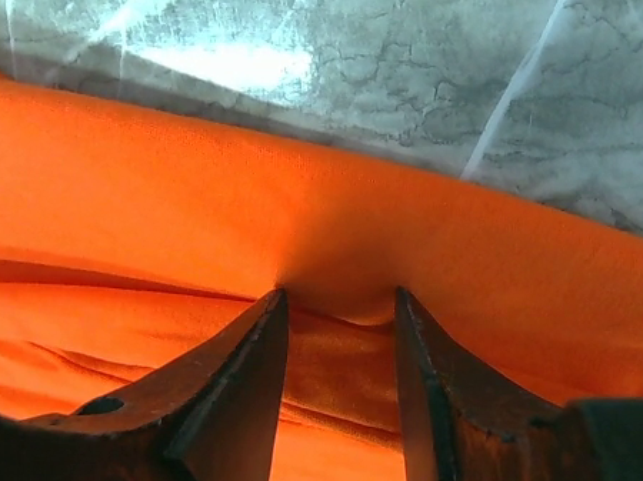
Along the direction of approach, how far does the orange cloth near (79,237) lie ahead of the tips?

9 mm

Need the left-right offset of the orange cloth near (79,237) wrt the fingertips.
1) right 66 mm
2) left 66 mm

2

